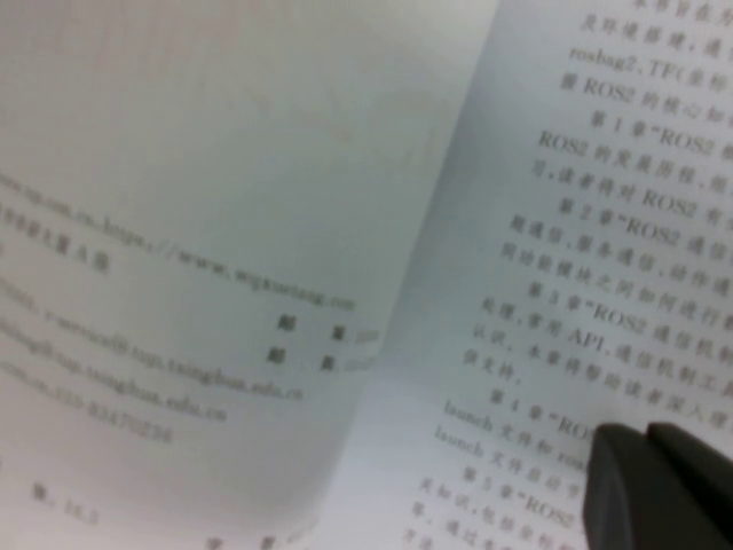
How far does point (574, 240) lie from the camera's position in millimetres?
138

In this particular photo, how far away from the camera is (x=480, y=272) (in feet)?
0.472

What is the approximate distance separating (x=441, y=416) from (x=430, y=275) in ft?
0.099

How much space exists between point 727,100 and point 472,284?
5.9 cm

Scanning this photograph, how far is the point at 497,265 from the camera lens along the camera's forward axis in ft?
0.468

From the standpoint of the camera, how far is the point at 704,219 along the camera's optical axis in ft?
0.429

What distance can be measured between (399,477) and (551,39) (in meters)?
0.097

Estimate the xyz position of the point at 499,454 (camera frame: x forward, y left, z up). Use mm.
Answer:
(142, -29, -33)

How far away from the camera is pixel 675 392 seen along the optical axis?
0.433ft

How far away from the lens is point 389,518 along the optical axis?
151 millimetres

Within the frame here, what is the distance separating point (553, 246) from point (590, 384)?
28 millimetres

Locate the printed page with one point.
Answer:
[229, 229]

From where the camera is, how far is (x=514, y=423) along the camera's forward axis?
14.1 cm

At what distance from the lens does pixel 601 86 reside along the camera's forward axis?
13.7 cm

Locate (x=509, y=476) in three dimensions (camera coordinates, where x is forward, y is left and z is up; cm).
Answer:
(14.2, -3.0, -3.7)
